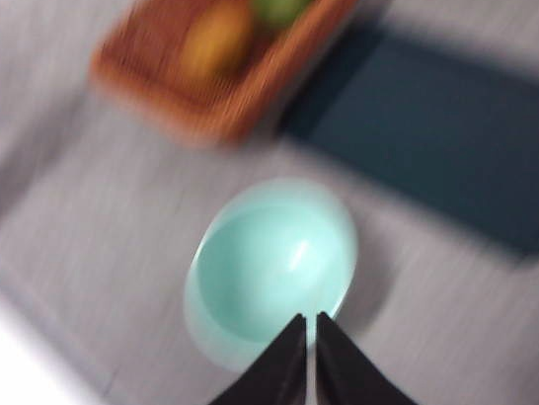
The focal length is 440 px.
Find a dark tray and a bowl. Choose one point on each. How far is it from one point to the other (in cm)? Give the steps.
Dark tray: at (459, 134), depth ≈ 39.1 cm
Bowl: at (271, 268), depth ≈ 37.2 cm
Gap across the image ≈ 19.9 cm
Depth gap = 39.1 - 37.2 = 1.9 cm
Total distance = sqrt(gap across the image^2 + depth gap^2) = sqrt(19.9^2 + 1.9^2) = 20.0 cm
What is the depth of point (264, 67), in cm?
39.3
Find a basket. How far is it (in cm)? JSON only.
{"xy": [222, 94], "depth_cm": 46.8}
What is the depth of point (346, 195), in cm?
39.4
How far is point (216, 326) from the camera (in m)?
0.32
